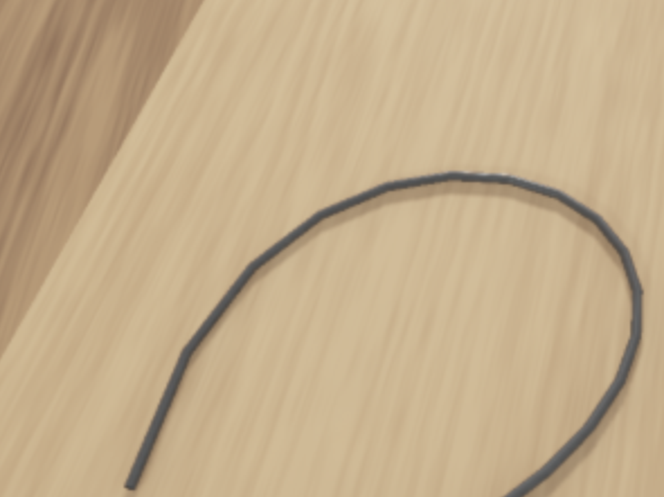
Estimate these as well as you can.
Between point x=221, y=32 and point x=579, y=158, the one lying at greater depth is point x=221, y=32.
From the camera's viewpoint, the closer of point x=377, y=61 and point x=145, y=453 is point x=145, y=453.
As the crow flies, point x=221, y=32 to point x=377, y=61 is 67 mm.
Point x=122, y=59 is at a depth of 359 mm.
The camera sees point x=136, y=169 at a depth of 320 mm.
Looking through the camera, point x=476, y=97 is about 318 mm away.
